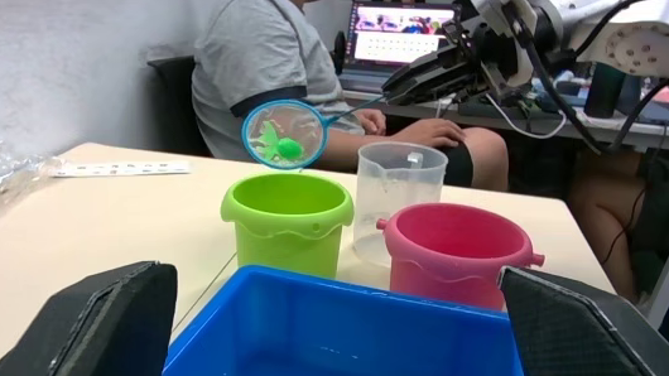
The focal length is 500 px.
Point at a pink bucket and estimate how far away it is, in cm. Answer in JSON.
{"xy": [448, 261], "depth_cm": 35.9}
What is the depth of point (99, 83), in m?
0.96
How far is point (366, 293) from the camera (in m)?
0.33
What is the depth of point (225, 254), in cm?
54.4
